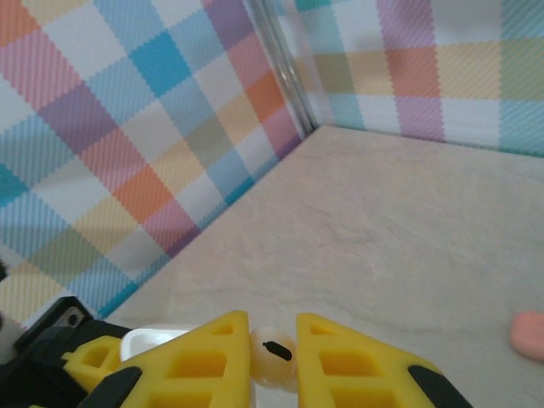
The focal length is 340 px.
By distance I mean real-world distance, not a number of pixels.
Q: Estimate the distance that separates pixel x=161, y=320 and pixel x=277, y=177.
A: 36.4 centimeters
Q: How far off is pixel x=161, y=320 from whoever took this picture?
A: Somewhere near 55.5 centimeters.
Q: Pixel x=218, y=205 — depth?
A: Close to 77.0 centimeters.
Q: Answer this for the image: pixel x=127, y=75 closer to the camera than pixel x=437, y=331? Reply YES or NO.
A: NO
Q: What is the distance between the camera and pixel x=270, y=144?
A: It's about 81.4 centimeters away.
